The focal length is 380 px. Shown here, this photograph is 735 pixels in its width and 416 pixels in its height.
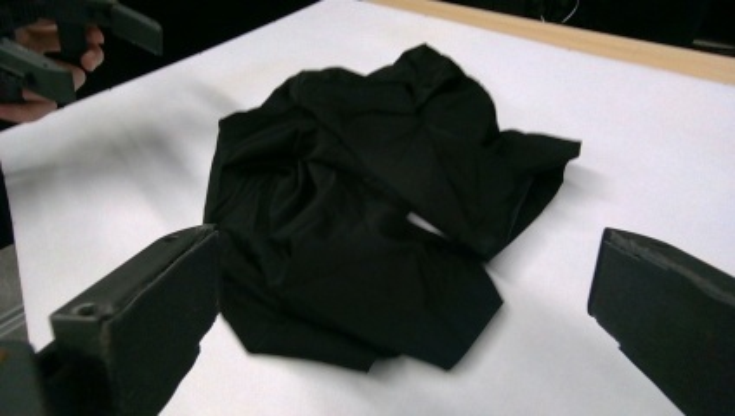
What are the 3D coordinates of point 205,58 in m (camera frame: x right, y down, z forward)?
(-0.216, -0.203, 0.504)

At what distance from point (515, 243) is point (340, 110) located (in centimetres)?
15.5

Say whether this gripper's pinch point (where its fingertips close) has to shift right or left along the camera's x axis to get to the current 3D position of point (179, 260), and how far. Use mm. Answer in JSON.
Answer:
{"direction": "left", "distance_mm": 45}

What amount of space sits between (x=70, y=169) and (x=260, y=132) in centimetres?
22.4

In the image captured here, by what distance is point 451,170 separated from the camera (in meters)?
0.22

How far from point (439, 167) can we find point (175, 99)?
1.161 feet

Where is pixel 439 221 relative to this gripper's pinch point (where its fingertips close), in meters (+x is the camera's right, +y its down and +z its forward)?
(0.032, -0.002, 0.099)

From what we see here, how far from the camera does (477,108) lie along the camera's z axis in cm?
25.5

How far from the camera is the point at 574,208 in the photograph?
9.36 inches

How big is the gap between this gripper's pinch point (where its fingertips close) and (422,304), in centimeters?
8.9

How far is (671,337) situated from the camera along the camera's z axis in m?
0.07

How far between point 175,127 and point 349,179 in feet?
0.81

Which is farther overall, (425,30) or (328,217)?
(425,30)

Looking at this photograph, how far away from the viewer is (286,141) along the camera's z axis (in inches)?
10.87

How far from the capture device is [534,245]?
0.732ft

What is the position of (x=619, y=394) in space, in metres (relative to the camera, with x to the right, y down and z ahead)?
(0.110, 0.080, 0.161)

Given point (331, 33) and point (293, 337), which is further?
point (331, 33)

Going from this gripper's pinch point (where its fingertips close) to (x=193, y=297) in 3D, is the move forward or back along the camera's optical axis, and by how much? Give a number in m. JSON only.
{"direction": "back", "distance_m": 0.035}

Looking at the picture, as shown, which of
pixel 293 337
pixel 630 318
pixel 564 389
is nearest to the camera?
pixel 630 318

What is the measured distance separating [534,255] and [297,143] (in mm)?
175

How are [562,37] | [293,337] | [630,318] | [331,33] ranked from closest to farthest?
[630,318], [293,337], [562,37], [331,33]

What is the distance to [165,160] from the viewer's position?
0.35 metres

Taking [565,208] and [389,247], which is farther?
[565,208]

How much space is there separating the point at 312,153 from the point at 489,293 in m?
0.15

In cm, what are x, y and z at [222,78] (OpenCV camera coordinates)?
(-17.1, -15.6, 44.9)

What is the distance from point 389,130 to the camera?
0.833 feet

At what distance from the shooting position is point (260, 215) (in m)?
0.26
